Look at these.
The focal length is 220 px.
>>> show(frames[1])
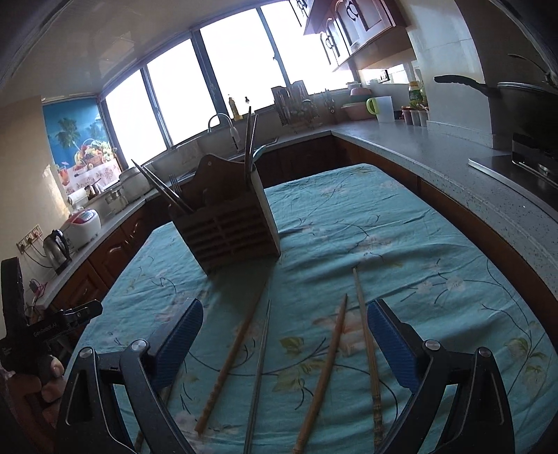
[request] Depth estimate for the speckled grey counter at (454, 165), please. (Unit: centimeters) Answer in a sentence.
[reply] It's 31.4cm away.
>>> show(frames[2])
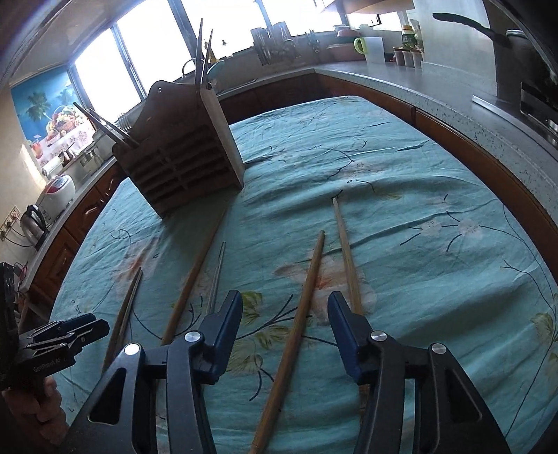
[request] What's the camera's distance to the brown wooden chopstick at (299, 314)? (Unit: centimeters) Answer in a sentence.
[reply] It's about 13.7cm away.
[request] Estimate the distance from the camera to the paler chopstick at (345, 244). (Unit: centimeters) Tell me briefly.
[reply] Maybe 16.3cm.
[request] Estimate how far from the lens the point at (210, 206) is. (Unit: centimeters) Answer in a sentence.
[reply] The camera is 26.1cm from the point at (210, 206).
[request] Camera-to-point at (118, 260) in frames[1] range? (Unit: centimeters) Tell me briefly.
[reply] Roughly 102.5cm.
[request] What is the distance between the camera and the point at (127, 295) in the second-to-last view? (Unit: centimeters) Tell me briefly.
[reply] Somewhere near 37.8cm.
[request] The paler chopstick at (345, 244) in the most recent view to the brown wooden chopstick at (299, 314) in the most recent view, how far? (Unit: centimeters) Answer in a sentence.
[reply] It's about 6.5cm.
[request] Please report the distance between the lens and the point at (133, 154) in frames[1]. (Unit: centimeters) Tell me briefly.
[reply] Somewhere near 183.9cm.
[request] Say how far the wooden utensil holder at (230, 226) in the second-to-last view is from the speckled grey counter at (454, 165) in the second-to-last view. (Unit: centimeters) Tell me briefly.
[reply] Around 44.7cm.
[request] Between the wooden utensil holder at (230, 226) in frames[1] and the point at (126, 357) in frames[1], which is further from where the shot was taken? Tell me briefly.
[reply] The wooden utensil holder at (230, 226) in frames[1], by depth.
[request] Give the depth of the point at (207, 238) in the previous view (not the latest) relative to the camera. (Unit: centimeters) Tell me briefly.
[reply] Maybe 32.6cm.
